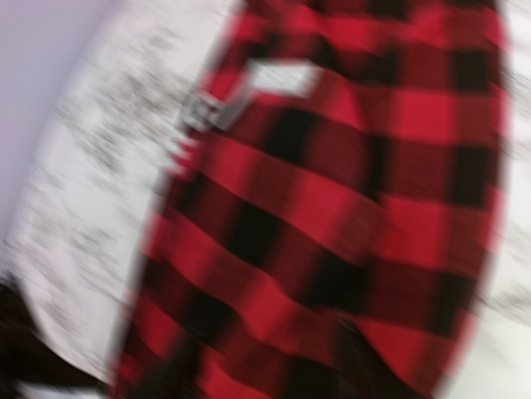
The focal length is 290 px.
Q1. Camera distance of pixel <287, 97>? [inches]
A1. 7.8 inches

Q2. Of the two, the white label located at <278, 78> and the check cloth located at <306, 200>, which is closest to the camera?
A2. the check cloth

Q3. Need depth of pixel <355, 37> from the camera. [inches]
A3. 8.2 inches

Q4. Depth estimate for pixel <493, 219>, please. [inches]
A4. 5.2 inches

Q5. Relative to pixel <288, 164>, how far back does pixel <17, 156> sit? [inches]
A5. 11.6 inches

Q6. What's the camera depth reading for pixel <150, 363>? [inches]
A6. 8.0 inches

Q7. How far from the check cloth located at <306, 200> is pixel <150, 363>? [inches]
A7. 7.3 inches

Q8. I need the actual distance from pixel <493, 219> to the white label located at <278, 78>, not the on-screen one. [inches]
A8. 7.2 inches

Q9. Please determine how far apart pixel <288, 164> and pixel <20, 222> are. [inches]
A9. 24.8 inches

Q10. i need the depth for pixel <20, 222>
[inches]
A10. 18.7 inches

